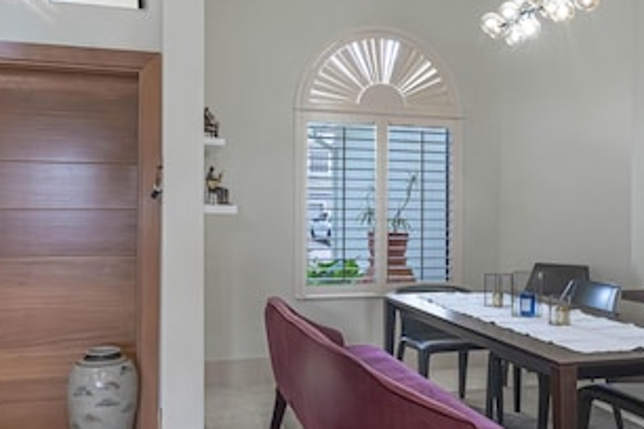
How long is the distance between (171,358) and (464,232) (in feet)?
9.15

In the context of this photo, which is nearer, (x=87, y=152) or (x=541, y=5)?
(x=541, y=5)

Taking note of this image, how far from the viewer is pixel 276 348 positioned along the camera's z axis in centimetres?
364

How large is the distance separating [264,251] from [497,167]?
1.94 meters

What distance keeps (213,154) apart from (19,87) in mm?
1530

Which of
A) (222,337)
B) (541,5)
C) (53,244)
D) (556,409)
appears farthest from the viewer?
(222,337)

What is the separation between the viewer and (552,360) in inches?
95.8

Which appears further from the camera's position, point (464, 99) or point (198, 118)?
point (464, 99)

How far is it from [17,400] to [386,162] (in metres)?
2.86

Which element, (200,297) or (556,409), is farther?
(200,297)

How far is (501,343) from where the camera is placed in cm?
282

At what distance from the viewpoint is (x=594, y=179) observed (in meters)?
5.48

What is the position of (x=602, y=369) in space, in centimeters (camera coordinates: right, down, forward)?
(95, 53, 246)

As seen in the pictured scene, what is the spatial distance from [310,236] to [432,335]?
54.0 inches

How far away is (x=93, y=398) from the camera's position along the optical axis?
3.88 meters

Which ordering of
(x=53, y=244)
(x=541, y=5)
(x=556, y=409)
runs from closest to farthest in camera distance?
(x=556, y=409) → (x=541, y=5) → (x=53, y=244)

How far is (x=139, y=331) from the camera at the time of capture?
13.6 feet

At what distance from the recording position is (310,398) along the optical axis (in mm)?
2970

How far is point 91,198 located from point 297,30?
2140 millimetres

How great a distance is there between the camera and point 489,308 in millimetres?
3613

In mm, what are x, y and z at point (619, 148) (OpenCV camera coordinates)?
(2229, -494, 5356)

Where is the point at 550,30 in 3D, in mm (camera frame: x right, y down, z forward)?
(1778, -1437, 5619)

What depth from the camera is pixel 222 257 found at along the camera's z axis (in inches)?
215
